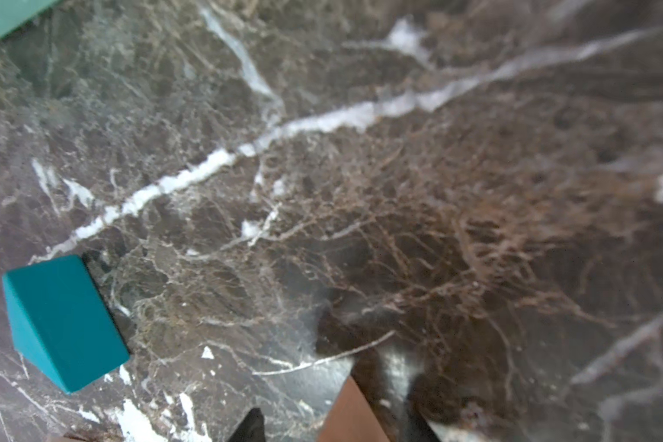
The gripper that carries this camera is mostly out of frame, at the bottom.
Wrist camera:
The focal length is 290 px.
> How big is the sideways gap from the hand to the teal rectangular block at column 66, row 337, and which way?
0.121 m to the left
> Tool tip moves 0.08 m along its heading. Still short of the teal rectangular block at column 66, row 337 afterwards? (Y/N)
N
